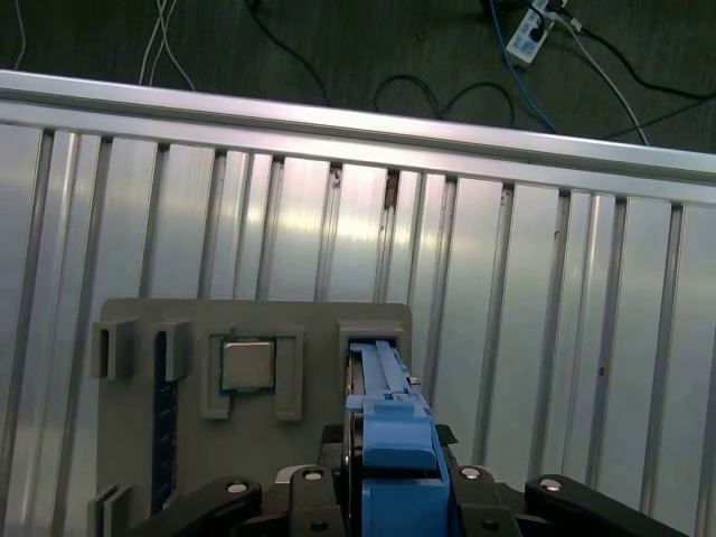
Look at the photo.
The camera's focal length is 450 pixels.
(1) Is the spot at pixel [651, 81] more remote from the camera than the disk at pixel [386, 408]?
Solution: Yes.
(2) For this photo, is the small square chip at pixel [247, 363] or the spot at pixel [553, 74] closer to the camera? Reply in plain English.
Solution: The closer one is the small square chip at pixel [247, 363].
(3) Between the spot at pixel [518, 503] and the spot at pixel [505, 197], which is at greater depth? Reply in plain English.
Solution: My answer is the spot at pixel [505, 197].
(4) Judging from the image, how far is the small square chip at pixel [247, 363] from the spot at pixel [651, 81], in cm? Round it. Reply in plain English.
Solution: That's roughly 136 cm.
